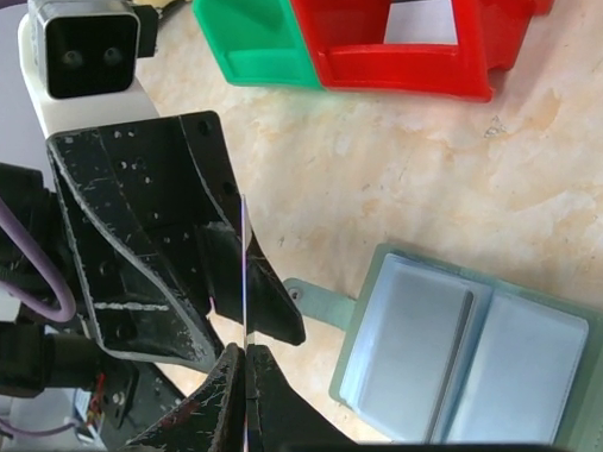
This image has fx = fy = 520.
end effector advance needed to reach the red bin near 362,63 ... 208 millimeters
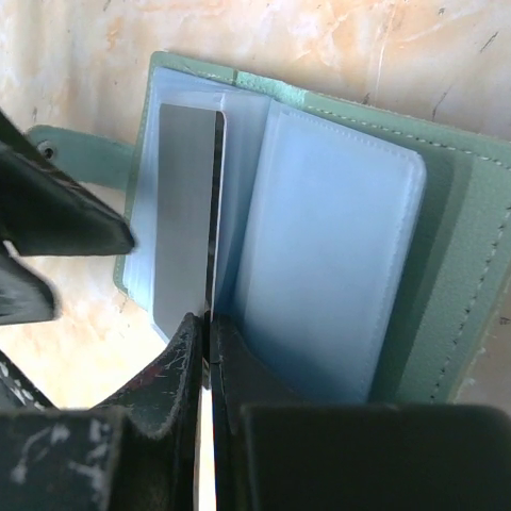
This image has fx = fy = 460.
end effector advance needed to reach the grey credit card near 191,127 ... 44 millimeters
